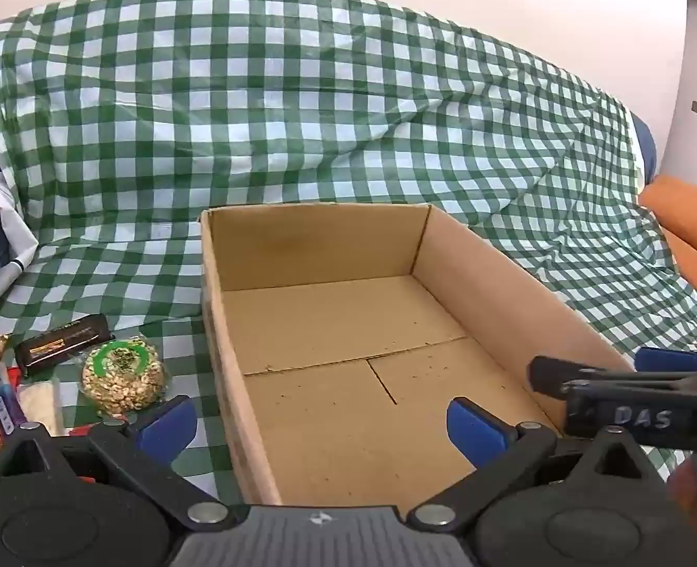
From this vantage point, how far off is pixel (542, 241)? 802 mm
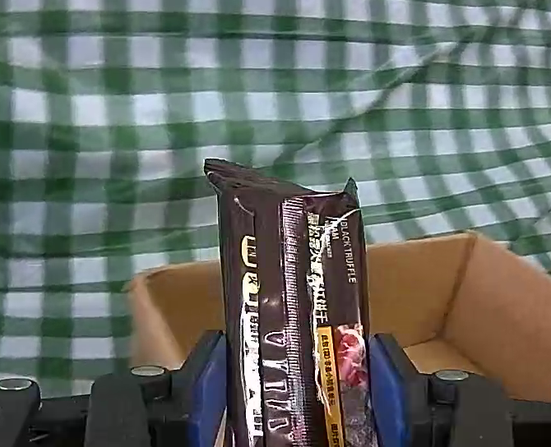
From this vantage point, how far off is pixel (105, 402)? 89 mm
